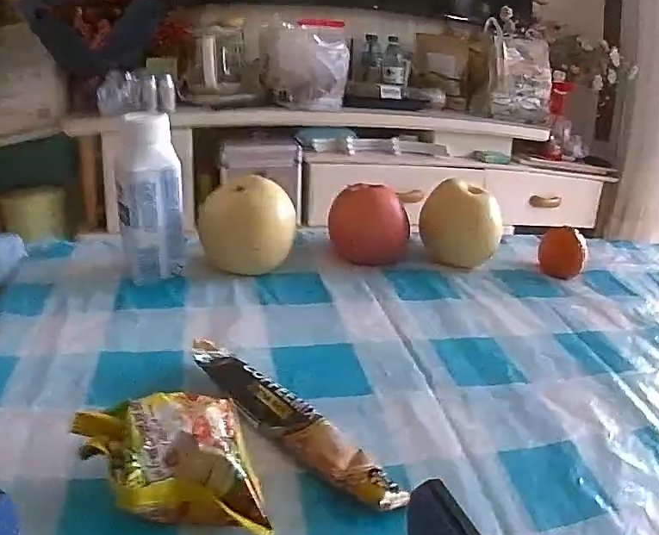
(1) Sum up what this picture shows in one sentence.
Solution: Fruit, a bottle and two packets sit on a checked tablecloth in front of a cluttered cabinet in a home.
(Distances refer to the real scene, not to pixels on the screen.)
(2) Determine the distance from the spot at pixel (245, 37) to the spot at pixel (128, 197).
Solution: Around 1.268 m
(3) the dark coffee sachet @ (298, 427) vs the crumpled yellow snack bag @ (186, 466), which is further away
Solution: The dark coffee sachet
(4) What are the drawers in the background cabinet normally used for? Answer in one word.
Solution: Storage
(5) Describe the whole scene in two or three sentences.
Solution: A table with a blue and white checked cover holds a row of round fruit and a white-capped bottle, with a yellow snack bag and a long, dark packet lying nearer the camera. Behind it stands a pale cabinet with drawers, its top crowded with bags, bottles and other household items. Flowers and a light curtain can be seen on the right.
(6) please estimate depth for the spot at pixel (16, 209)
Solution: Around 1.318 m
